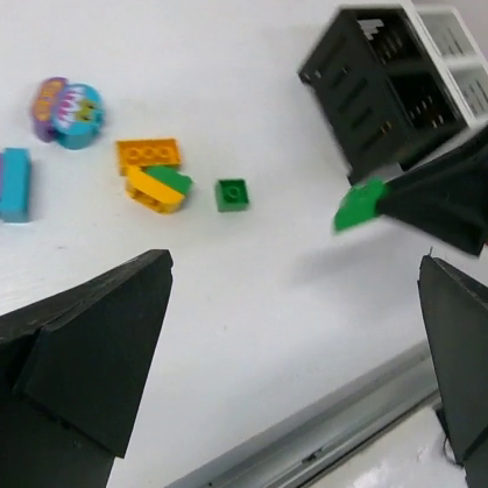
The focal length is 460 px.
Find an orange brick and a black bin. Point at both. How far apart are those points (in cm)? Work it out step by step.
Orange brick: at (148, 151), depth ≈ 49.2 cm
Black bin: at (387, 92), depth ≈ 52.3 cm
Gap in the image plane ≈ 27.2 cm
Depth gap = 52.3 − 49.2 = 3.1 cm
Distance = √(gap in the image plane² + depth gap²) = √(27.2² + 3.1²) = 27.4 cm
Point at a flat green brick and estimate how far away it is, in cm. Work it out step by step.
Pixel: (232, 195)
Edge pixels: (230, 180), (233, 211)
Apparent size = √((233 − 230)² + (211 − 180)²) = 31 px
True size ≈ 3.7 cm
Depth = focal length × true size ÷ apparent size = 460 × 3.7 ÷ 31 = 54.9 cm
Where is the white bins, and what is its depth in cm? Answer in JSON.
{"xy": [462, 57], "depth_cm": 62.0}
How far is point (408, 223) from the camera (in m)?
0.331
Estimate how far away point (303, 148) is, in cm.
60.8
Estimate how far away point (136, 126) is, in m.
0.518
